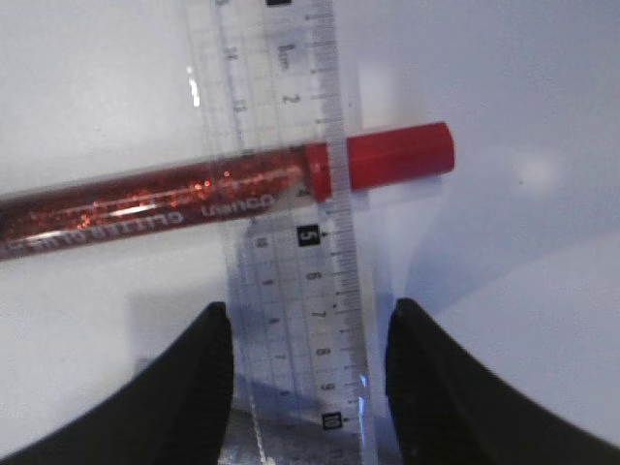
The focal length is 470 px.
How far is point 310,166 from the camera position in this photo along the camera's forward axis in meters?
0.106

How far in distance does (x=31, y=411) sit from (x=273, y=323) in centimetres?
7.6

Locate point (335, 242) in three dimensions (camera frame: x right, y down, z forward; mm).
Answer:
(6, 7, 112)

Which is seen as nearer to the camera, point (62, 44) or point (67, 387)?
point (62, 44)

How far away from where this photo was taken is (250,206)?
4.26 inches

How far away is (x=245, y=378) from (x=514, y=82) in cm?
10.2

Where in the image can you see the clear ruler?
(291, 291)

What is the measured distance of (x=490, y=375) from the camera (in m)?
0.084

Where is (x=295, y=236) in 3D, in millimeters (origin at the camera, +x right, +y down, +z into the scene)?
(-4, 5, 111)

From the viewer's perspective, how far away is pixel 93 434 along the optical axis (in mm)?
67

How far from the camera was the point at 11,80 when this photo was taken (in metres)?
0.110

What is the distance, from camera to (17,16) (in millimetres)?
106

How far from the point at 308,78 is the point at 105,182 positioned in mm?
52

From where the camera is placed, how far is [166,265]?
124mm

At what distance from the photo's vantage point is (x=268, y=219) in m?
0.110

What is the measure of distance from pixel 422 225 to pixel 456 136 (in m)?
0.024

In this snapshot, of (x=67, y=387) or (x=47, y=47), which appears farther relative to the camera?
(x=67, y=387)

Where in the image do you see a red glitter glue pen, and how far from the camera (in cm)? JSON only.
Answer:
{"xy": [154, 203], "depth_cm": 10.6}

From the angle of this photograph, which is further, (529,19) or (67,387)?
(67,387)
